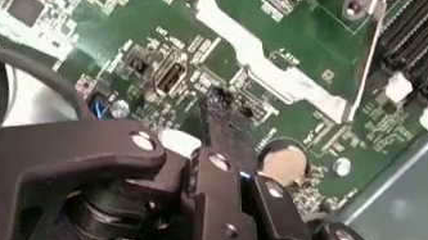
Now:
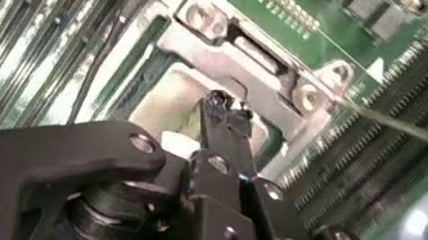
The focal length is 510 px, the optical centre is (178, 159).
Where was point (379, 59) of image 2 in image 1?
out of view
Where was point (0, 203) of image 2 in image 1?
on the gripper
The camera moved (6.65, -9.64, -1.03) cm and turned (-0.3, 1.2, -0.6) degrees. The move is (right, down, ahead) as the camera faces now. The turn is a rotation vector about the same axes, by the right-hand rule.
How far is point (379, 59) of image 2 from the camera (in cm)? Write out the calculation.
Same point in image 1: out of view, so can't triangulate
Estimated depth: about 17.0 cm
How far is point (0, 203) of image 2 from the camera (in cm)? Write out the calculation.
Same point in image 1: it moves with the camera, so can't triangulate
Estimated depth: about 7.6 cm
